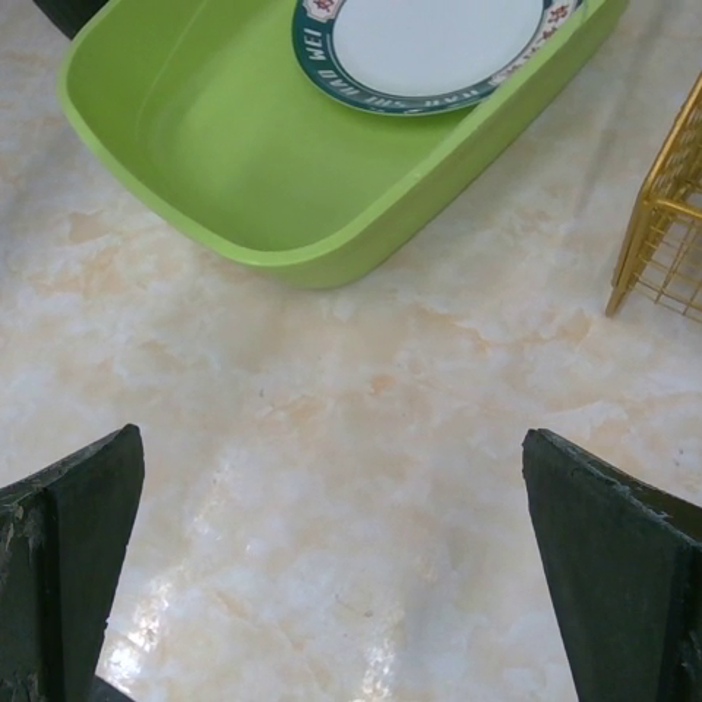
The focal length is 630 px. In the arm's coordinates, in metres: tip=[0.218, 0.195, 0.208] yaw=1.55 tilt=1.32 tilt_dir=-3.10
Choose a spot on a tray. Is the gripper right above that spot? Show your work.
Tray: at (299, 182)
Going straight down, the gripper lands at: (432, 557)
Offset right in the picture ≈ -0.074 m
Offset up in the picture ≈ 0.246 m
Picture right, in the arm's axes = (cos(yaw), sin(yaw)) = (cos(1.55), sin(1.55)) = (0.021, 1.000)
Picture up, in the arm's axes = (-sin(yaw), cos(yaw)) = (-1.000, 0.021)
Move = offset right × picture right + offset up × picture up = -0.074 × (0.021, 1.000) + 0.246 × (-1.000, 0.021) = (-0.248, -0.069) m
New position = tip + move = (0.218, 0.195) + (-0.248, -0.069) = (-0.030, 0.126) m
Distance to move = √((-0.248)² + (-0.069)²) = 0.257 m
Lined up (within 0.02 m)? 0.257 ≥ 0.02, so no
